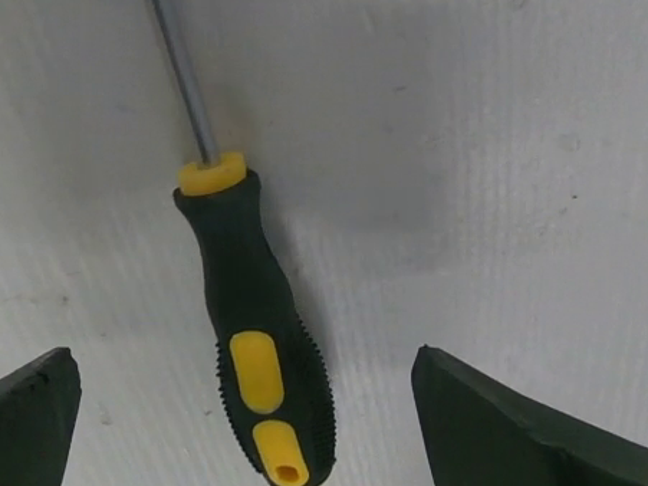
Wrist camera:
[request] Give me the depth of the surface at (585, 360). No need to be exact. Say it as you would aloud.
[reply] nineteen centimetres
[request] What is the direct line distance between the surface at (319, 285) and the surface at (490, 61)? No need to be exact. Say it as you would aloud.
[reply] seven centimetres
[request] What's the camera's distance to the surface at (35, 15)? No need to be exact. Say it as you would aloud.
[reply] fourteen centimetres
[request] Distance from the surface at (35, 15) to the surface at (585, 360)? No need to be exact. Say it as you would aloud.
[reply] seventeen centimetres
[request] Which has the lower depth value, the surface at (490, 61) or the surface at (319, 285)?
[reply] the surface at (490, 61)
